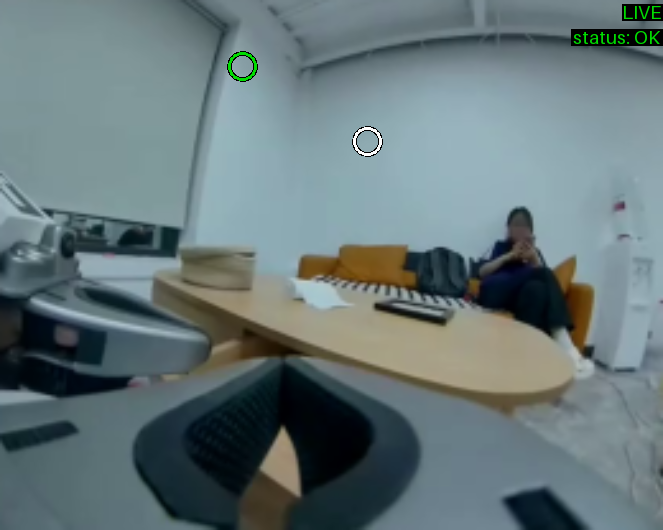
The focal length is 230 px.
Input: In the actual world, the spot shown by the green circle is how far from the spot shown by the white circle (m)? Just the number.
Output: 1.31
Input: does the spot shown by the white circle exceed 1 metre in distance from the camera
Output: Yes
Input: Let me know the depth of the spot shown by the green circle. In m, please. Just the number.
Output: 1.53
